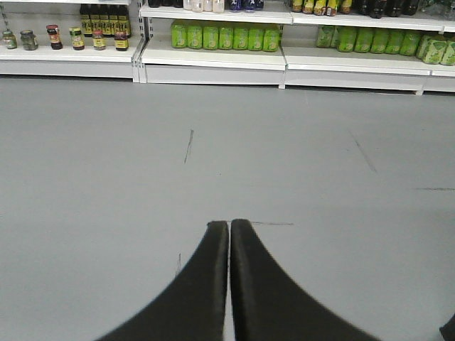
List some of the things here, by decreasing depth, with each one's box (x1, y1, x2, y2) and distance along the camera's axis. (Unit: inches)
green can: [385, 29, 405, 54], 91.2 in
green can: [370, 28, 389, 54], 91.2 in
green can: [400, 30, 422, 56], 91.2 in
green can: [354, 27, 374, 53], 91.1 in
green can: [338, 26, 357, 52], 90.9 in
white metal shelf: [141, 34, 286, 71], 89.7 in
green can: [248, 25, 264, 51], 88.9 in
green can: [218, 23, 234, 50], 88.4 in
green can: [187, 23, 203, 49], 88.0 in
green can: [171, 20, 187, 48], 87.6 in
glass jar: [92, 30, 106, 50], 86.1 in
glass jar: [114, 31, 129, 51], 86.1 in
glass jar: [69, 26, 85, 50], 85.3 in
white metal shelf: [139, 1, 292, 24], 85.3 in
glass jar: [46, 25, 63, 50], 84.3 in
glass jar: [21, 30, 38, 50], 83.8 in

